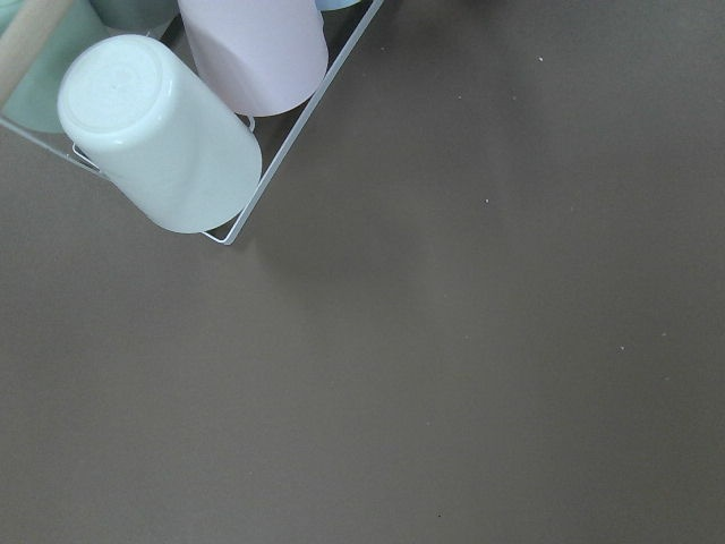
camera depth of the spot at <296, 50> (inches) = 10
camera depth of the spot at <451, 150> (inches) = 15
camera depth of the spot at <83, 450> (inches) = 15
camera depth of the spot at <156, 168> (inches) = 9
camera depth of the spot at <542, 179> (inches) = 15
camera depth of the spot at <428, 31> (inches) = 15
